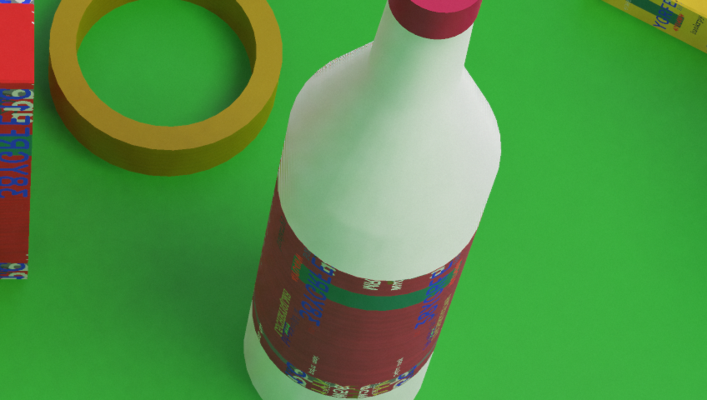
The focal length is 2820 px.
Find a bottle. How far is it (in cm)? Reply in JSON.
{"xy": [373, 212], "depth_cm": 97.2}
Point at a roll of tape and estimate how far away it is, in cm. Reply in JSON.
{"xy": [163, 142], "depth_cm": 116.7}
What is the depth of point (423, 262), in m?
1.003
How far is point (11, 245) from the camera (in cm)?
112.8
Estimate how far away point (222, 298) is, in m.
1.165
